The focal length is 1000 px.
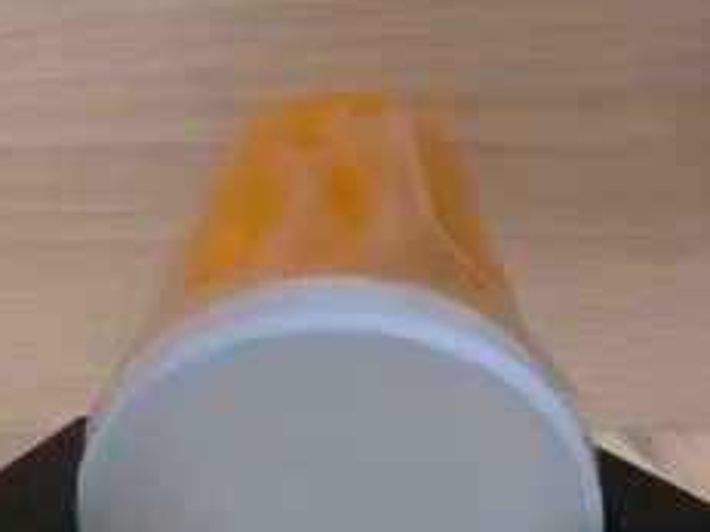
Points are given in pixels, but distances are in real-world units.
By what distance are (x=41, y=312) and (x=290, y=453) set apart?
0.116 meters

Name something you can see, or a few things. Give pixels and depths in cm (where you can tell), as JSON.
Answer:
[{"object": "white cap", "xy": [345, 530], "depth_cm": 8.1}, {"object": "orange medicine bottle", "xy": [324, 213]}]

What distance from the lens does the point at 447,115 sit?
6.45 inches

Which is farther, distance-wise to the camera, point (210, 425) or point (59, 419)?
point (59, 419)

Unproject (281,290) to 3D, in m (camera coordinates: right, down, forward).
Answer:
(-0.006, 0.002, 0.081)

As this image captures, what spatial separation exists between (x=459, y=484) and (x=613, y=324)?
0.099 m

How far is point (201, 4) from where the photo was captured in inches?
6.34

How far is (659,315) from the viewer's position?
17.2 cm

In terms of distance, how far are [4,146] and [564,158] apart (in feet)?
0.313

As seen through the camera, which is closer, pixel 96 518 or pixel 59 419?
pixel 96 518

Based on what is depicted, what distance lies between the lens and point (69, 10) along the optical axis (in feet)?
0.535

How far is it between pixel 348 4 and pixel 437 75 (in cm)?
1.8

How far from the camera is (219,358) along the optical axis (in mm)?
78

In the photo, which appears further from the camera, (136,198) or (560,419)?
(136,198)

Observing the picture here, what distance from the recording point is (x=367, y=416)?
0.079m

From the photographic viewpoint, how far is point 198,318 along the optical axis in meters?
0.080

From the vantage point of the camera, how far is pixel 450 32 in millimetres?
159

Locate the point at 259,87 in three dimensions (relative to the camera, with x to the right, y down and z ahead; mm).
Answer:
(-16, -29, 165)
